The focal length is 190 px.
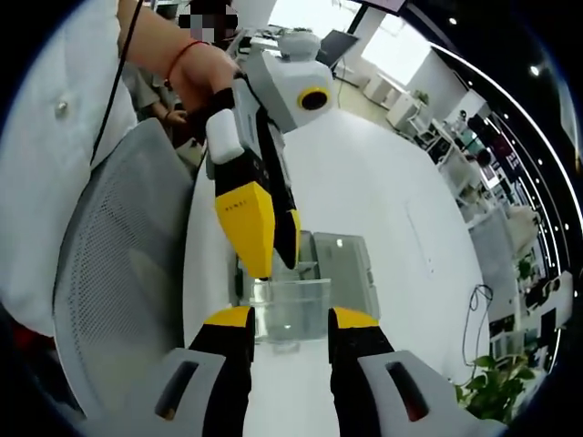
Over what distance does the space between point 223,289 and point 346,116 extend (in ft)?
2.581

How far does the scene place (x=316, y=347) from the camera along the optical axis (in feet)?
0.838

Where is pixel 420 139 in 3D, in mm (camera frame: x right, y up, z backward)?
(2392, 1557, -2781)

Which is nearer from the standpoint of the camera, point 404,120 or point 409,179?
point 409,179

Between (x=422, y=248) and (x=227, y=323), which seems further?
(x=422, y=248)

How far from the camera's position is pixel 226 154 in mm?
86

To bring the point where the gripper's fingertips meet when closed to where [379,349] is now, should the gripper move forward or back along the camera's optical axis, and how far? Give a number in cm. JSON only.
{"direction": "back", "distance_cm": 6.6}

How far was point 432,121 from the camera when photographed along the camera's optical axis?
93.77 inches

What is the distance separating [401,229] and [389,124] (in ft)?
12.195

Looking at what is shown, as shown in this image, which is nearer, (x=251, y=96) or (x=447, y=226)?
(x=251, y=96)

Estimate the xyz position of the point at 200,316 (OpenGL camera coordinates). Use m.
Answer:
(-0.127, -0.130, -0.224)

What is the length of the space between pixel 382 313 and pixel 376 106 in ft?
15.416

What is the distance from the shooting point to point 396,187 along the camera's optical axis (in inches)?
22.02

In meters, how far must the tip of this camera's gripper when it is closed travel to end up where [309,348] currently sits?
0.183

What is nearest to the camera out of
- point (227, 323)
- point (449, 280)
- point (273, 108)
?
point (227, 323)

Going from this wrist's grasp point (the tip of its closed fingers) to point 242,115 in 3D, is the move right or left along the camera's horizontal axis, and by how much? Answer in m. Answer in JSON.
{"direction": "left", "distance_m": 0.031}

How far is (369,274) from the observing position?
0.320 meters

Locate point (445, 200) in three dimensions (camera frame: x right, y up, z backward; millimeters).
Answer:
(750, 109, -720)

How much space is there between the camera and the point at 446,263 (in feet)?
1.586

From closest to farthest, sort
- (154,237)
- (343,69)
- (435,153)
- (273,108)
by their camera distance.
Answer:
(273,108) → (154,237) → (343,69) → (435,153)

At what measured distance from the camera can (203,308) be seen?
0.760 ft

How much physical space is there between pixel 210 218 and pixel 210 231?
24mm

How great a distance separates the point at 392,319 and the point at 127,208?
0.487 metres

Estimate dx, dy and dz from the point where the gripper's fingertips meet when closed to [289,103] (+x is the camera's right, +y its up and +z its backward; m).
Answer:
(-0.006, 0.157, -0.007)

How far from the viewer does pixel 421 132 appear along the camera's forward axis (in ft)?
8.283

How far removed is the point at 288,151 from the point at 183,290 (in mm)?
377

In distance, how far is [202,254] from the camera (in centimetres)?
26.9
